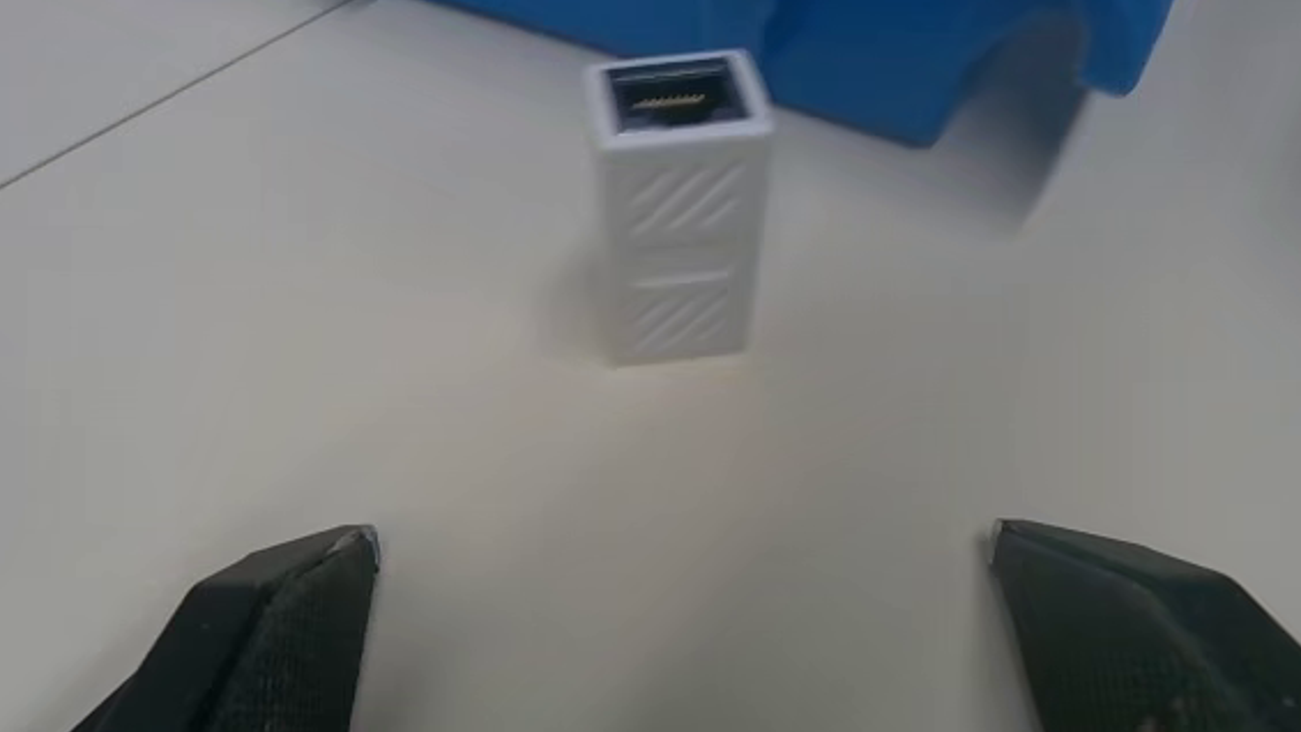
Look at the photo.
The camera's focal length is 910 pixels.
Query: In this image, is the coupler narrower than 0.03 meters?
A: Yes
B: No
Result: A
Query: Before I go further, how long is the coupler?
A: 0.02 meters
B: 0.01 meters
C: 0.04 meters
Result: C
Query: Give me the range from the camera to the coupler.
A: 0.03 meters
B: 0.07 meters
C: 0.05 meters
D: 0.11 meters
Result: D
